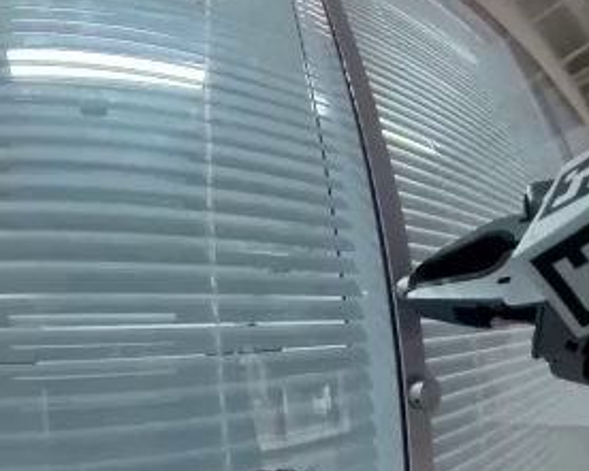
(1) Which is the more distant of the surface at (126, 88) and the surface at (92, 378)?
Solution: surface at (126, 88)
(2) Identify whichever of the knob at (423, 393) and the surface at (118, 261) lies farther from the camera.
Solution: knob at (423, 393)
(3) How far into the scene is the surface at (216, 173), counting from the camera (cm)?
Solution: 25.8
(4) Of the surface at (355, 261) and the surface at (178, 207), which has the smaller depth?
Solution: surface at (178, 207)
(5) Find the depth of the surface at (278, 160). Answer in cm.
Solution: 29.4
(6) From the surface at (355, 261), how far is the knob at (423, 393) (cm)?
Solution: 13.2
